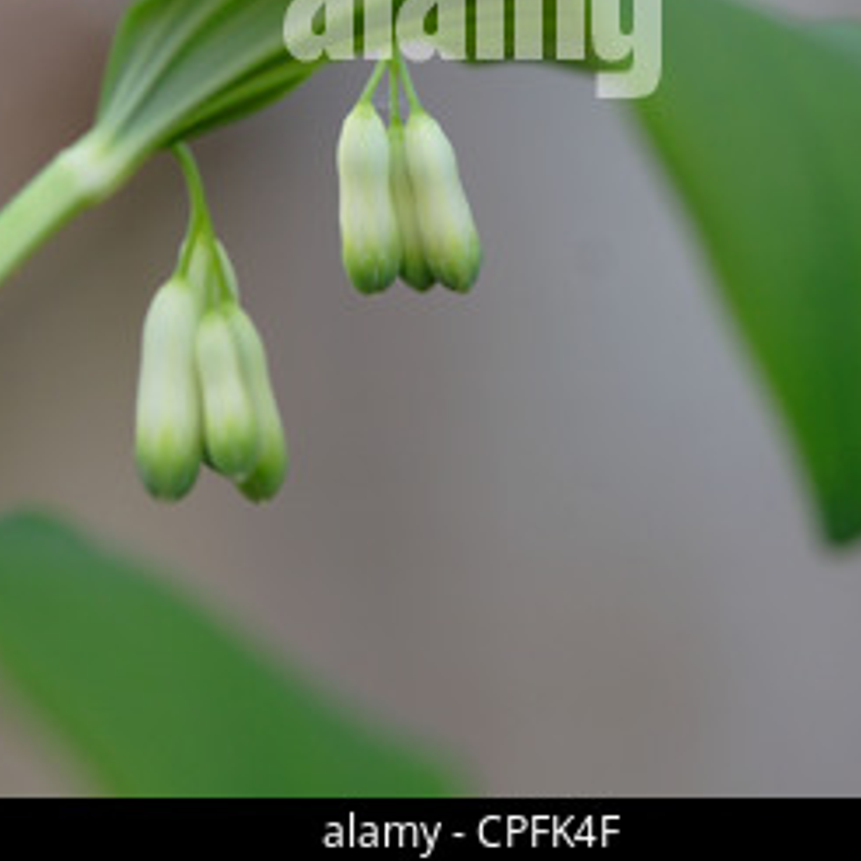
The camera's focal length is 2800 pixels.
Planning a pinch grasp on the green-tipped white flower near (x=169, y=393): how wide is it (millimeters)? 5 millimeters
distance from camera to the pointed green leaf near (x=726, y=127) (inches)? 6.7 inches
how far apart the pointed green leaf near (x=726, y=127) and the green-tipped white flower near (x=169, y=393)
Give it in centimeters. 6.6 centimeters
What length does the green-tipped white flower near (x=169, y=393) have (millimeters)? 17 millimeters
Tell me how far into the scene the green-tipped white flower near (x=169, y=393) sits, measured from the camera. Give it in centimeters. 21.8 centimeters
